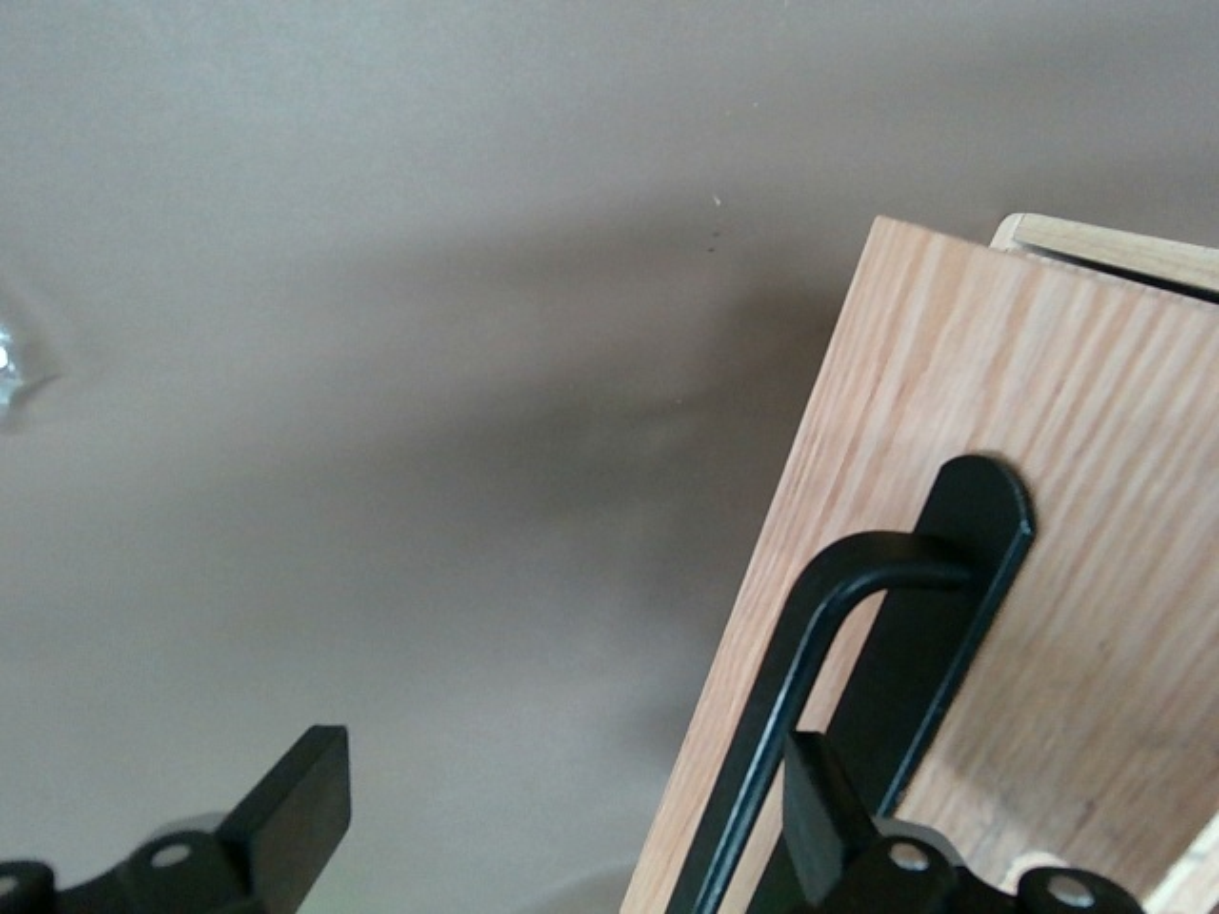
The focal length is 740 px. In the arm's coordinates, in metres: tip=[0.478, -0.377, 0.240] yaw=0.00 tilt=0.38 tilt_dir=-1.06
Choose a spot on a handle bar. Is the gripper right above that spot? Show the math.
Handle bar: at (791, 707)
Going straight down, the gripper lands at: (494, 355)
Error right in the picture: about 0.047 m
Error up in the picture: about 0.004 m
Picture right, in the arm's axes = (cos(yaw), sin(yaw)) = (cos(0.00), sin(0.00)) = (1.000, 0.000)
Picture up, in the arm's axes = (-sin(yaw), cos(yaw)) = (0.000, 1.000)
Move = error right * picture right + error up * picture up = 0.047 * (1.000, 0.000) + 0.004 * (0.000, 1.000) = (0.047, 0.004) m
New position = tip + move = (0.478, -0.377) + (0.047, 0.004) = (0.525, -0.373) m
Length of the move = sqrt(0.047^2 + 0.004^2) = 0.047 m
Lined up (within 0.02 m)? 0.047 >= 0.02, so no
